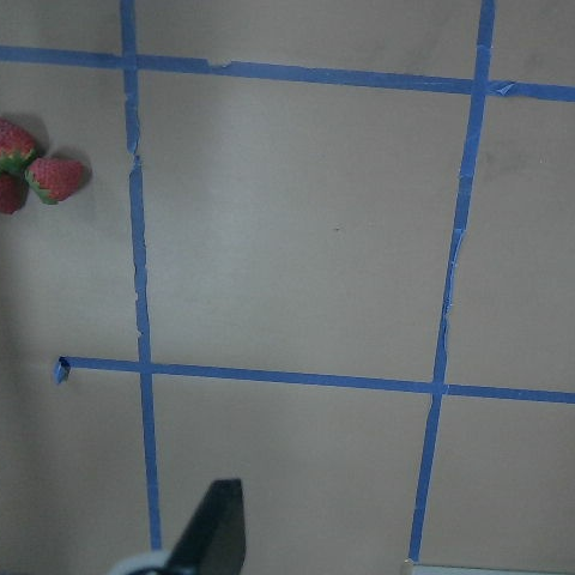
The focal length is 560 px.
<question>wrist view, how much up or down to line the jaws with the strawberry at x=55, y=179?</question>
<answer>Looks like 0.110 metres up.</answer>
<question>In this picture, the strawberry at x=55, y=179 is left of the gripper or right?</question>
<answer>Left.</answer>
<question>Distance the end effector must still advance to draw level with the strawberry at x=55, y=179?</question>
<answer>I'd say 0.235 metres.</answer>
